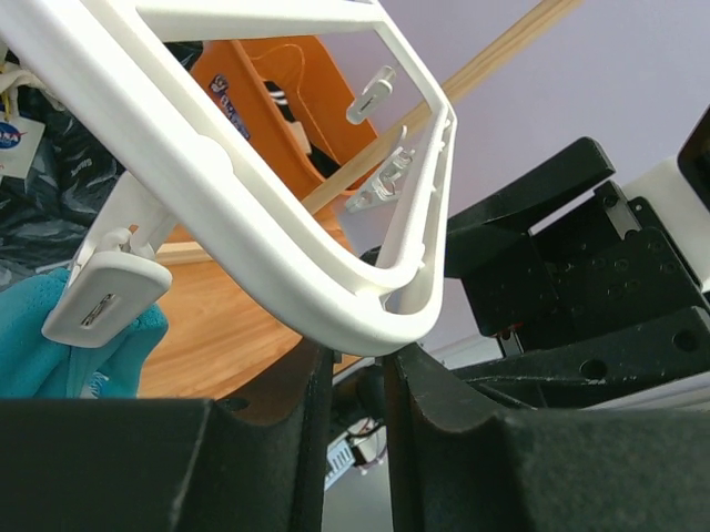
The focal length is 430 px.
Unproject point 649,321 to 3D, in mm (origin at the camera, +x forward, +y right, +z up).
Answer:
(158, 106, -19)

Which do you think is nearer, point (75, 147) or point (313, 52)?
point (75, 147)

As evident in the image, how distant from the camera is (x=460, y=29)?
77.1cm

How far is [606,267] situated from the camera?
18.9 centimetres

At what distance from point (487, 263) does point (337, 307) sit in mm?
163

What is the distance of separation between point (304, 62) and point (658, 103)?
0.65m

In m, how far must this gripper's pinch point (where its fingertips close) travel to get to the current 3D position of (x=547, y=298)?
0.11

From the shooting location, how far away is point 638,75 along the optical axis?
2.132ft

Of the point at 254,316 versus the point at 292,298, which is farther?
the point at 254,316

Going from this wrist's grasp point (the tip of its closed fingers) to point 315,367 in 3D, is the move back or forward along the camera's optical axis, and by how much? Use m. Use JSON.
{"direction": "back", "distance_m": 0.051}

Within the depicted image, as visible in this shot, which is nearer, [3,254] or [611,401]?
[611,401]

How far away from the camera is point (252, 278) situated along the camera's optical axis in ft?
0.27

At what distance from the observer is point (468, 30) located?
0.77 meters

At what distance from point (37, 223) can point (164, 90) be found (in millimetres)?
454

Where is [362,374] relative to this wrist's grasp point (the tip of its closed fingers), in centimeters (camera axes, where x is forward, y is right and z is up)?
(47.7, 0.1, -13.1)

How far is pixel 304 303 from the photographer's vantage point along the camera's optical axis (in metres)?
0.09

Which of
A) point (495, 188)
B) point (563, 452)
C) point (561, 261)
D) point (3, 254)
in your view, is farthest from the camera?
point (495, 188)

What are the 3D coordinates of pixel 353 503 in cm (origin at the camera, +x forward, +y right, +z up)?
(63.7, -1.4, -34.8)

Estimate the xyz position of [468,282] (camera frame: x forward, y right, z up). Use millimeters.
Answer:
(242, 59, -7)

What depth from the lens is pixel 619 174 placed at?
688 millimetres

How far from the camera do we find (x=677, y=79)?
2.062 ft

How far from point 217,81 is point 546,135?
1.820ft

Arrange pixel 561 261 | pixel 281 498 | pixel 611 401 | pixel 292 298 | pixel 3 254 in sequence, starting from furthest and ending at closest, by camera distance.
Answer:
pixel 3 254 → pixel 561 261 → pixel 611 401 → pixel 292 298 → pixel 281 498

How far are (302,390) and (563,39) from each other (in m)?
0.80

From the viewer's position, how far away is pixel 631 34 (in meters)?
0.64

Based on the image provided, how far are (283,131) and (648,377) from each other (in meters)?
0.60

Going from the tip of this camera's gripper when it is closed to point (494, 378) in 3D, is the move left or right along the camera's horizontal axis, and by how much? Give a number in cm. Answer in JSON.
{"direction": "right", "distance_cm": 5.2}
